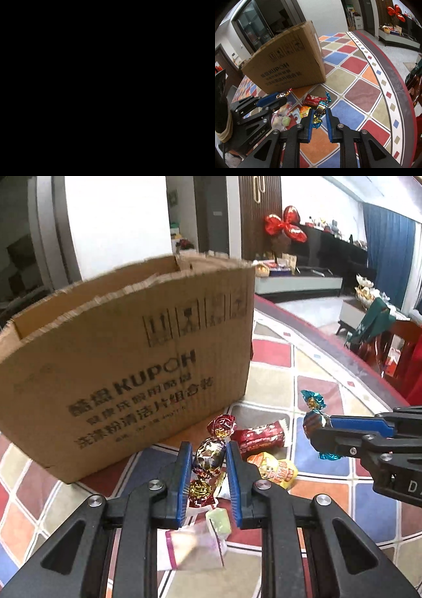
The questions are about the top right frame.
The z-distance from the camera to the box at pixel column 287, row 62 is 0.151 m.
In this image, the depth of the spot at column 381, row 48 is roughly 1.278 m.
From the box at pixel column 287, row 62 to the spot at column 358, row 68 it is 0.188 m.
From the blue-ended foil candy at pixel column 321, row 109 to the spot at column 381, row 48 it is 2.111 m.
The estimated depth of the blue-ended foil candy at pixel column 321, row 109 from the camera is 0.116 m.
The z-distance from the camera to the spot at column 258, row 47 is 1.268 m.
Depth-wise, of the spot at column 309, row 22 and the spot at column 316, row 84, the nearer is the spot at column 309, row 22.
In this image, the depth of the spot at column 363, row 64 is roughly 0.210 m.
